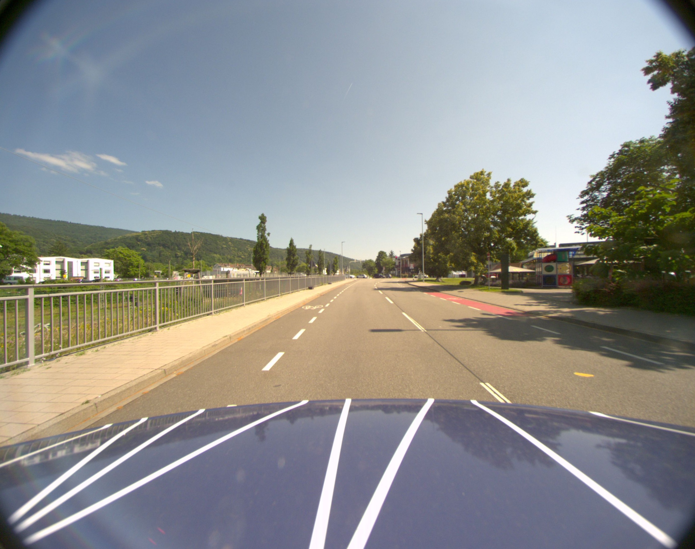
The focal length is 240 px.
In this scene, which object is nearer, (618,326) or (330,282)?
(618,326)

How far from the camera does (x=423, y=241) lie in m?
35.8

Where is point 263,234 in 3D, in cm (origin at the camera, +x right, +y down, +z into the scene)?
(-609, -304, 1749)

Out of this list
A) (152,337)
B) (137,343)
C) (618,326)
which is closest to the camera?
(137,343)

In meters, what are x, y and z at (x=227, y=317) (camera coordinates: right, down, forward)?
(-4.52, 1.49, 9.10)

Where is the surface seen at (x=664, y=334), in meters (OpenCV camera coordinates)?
(7.53, 1.37, 5.83)

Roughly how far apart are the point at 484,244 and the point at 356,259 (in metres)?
57.0

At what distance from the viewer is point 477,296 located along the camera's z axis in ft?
53.3

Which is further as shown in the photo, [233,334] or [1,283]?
[1,283]

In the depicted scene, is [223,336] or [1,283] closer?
[223,336]

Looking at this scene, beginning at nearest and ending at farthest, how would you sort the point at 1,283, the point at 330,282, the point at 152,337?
the point at 152,337 → the point at 330,282 → the point at 1,283

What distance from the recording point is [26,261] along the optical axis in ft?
197

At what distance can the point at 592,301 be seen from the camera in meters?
9.81

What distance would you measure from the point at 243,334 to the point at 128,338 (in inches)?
109

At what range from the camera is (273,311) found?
10.6 metres

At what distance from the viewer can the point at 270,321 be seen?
8615mm

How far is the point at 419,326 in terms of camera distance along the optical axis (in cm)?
759

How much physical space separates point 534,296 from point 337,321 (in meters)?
15.1

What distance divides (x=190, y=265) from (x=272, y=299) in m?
5.74

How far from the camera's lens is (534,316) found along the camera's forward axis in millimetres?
9045

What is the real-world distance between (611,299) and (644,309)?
1.22 metres

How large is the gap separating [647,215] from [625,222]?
0.59 metres

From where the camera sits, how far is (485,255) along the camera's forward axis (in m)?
22.9
